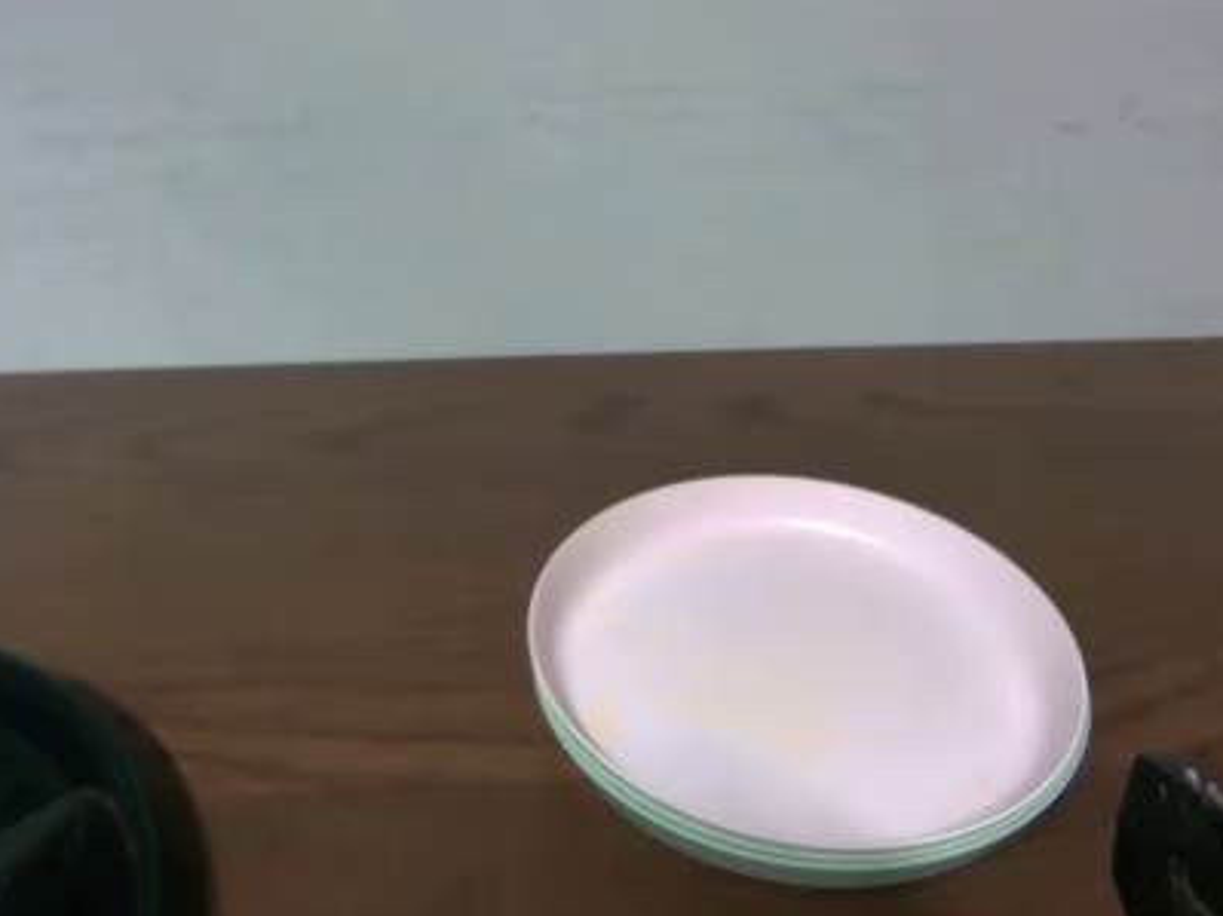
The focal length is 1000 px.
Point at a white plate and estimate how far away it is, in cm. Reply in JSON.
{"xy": [804, 654], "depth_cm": 35.9}
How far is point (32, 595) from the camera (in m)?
0.414
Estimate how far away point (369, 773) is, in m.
0.326
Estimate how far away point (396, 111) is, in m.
0.538
